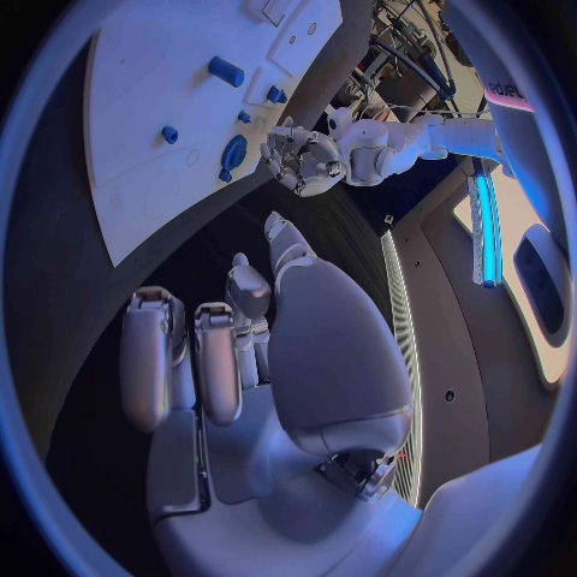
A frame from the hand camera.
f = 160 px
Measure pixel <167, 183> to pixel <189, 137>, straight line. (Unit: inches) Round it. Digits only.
2
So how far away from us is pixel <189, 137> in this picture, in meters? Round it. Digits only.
0.15
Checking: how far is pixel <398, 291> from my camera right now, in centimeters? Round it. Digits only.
221
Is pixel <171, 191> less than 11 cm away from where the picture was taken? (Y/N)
N
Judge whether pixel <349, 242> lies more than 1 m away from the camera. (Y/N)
Y
